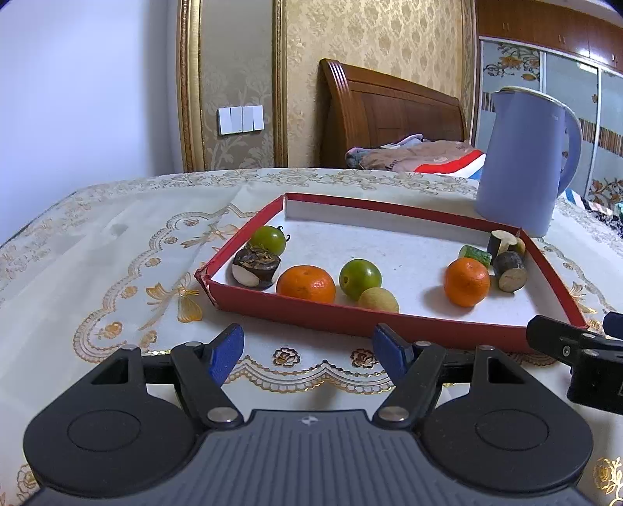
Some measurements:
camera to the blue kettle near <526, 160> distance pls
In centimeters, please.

33.1cm

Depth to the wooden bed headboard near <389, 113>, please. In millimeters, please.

1348mm

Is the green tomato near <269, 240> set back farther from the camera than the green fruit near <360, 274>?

Yes

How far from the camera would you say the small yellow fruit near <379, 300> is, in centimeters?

20.1cm

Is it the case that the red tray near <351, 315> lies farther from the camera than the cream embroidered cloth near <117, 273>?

No

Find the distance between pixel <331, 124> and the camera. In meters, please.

1.150m

